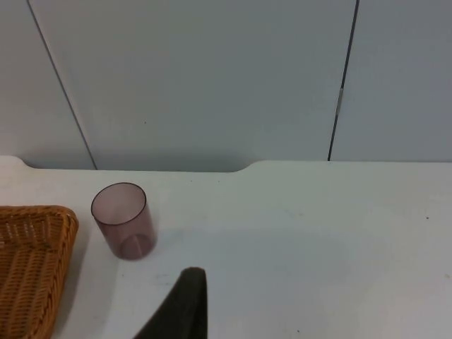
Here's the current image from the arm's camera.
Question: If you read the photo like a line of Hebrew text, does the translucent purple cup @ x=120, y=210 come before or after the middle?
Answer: after

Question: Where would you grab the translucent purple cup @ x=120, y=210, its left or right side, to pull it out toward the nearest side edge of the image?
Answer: left

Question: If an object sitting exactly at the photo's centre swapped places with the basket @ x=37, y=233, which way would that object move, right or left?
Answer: left

